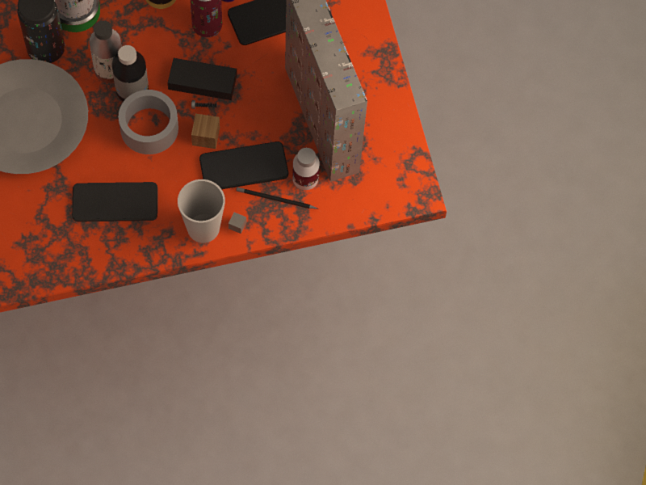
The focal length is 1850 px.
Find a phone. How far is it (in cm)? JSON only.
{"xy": [257, 20], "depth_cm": 323.3}
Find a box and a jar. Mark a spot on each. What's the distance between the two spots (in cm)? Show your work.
Box: at (202, 78), depth ≈ 316.5 cm
Jar: at (41, 29), depth ≈ 308.0 cm
Difference in the image plane ≈ 27.3 cm
Depth difference = 316.5 − 308.0 = 8.5 cm
Total distance = √(difference in the image plane² + depth difference²) = √(27.3² + 8.5²) = 28.6 cm
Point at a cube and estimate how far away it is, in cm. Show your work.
Location: (205, 131)
Opposite edges: (202, 147), (208, 115)
Size in the image = √((208 − 202)² + (147 − 115)²) = 33 px
Physical size ≈ 5.4 cm
Depth = focal length × physical size ÷ size in the image = 1850 × 5.4 ÷ 33 = 302.7 cm
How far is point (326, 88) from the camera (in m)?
2.896
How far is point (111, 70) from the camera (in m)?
3.148
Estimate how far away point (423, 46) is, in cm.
409.8
